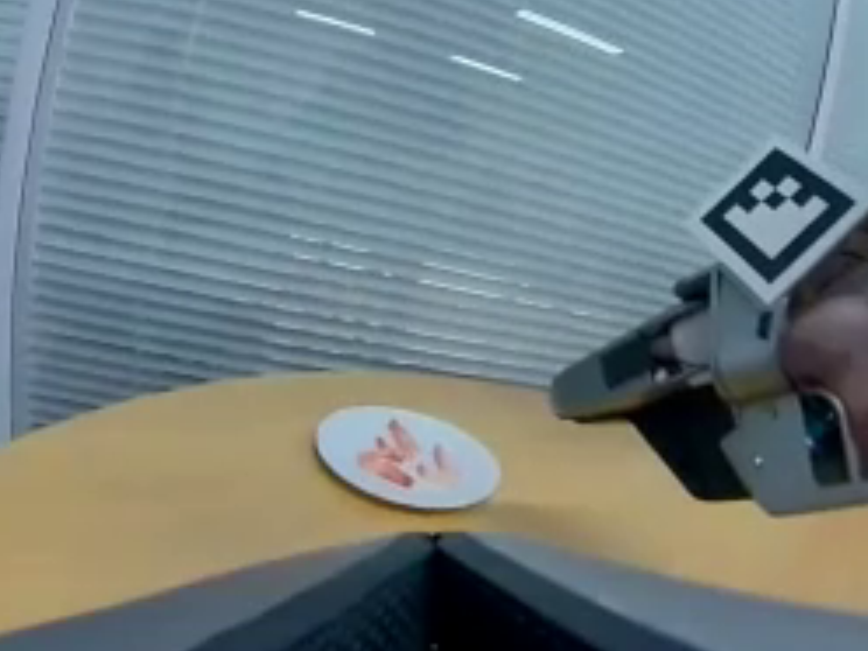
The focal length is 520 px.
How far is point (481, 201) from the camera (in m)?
0.662
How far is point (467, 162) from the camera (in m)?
0.647
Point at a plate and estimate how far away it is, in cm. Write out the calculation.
Location: (407, 456)
Edge pixels: (316, 429), (495, 489)
Apparent span = sqrt((495 - 316)^2 + (489 - 429)^2) = 189 px
Real span: about 15.6 cm
Depth = focal length * real span / apparent span = 520 * 15.6 / 189 = 42.9 cm
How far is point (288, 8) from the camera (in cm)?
56.1
